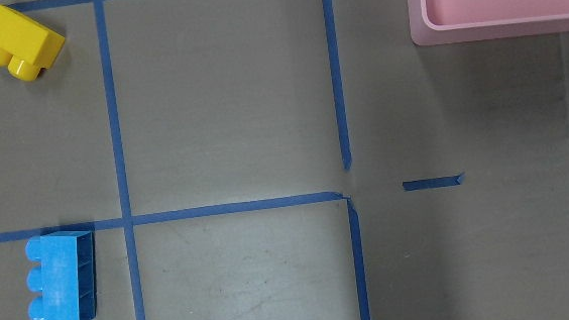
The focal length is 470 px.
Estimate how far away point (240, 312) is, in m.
0.50
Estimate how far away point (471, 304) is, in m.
0.50
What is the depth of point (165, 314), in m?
0.50
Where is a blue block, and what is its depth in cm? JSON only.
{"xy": [62, 278], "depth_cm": 47.2}
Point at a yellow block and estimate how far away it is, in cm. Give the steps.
Pixel: (24, 42)
Edges: (7, 69), (34, 20)
Span in the image = √((34 - 7)² + (69 - 20)²) = 56 px
True span ≈ 5.9 cm
Distance = focal length × true span / span in the image = 470 × 5.9 / 56 = 49.5 cm
